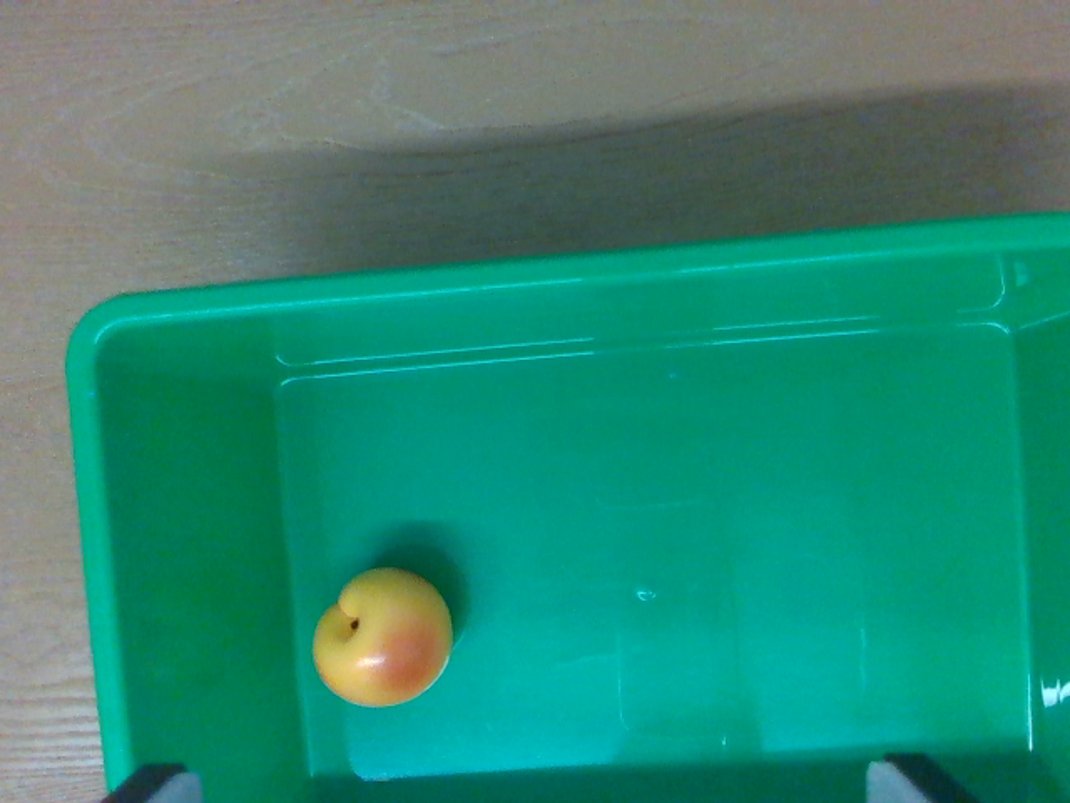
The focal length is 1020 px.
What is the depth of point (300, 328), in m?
0.40
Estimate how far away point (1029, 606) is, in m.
0.47
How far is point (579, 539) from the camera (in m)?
0.48
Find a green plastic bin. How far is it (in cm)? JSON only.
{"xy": [500, 285], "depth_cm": 35.4}
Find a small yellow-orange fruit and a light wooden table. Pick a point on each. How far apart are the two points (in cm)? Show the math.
Small yellow-orange fruit: pixel (385, 636), depth ~ 44.0 cm
Light wooden table: pixel (336, 101), depth ~ 48.3 cm
Offset across the image ~ 24.4 cm
Depth offset = 48.3 - 44.0 = 4.3 cm
Total distance = sqrt(offset across the image**2 + depth offset**2) = sqrt(24.4**2 + 4.3**2) = 24.8 cm
